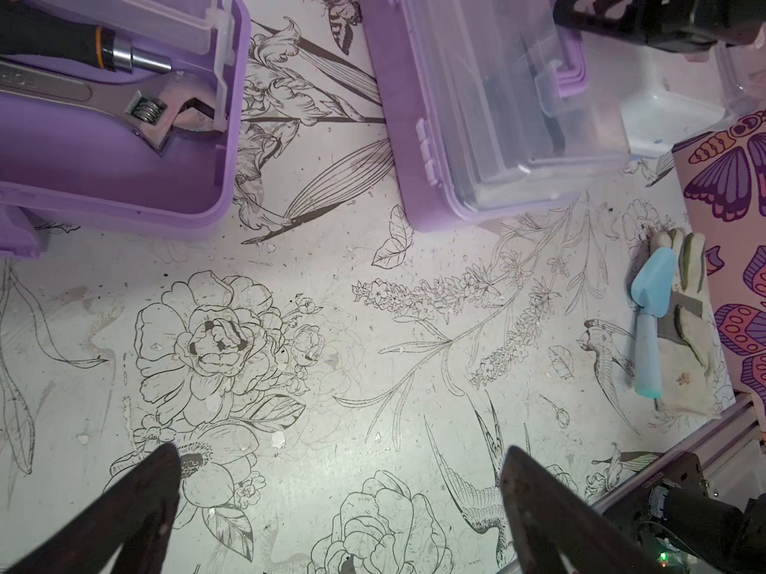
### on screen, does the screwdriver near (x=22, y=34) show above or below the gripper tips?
Above.

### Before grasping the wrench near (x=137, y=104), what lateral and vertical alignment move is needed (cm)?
Left: 15.5 centimetres, then up: 9.0 centimetres.

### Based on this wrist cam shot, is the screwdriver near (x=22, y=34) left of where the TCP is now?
Yep.

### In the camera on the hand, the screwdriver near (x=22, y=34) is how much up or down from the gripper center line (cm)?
Up: 12.7 centimetres.

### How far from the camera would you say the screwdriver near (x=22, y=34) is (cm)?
20.0 centimetres.

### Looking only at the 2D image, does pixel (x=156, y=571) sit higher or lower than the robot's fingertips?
Lower.

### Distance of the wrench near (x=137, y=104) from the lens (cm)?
24.3 centimetres.

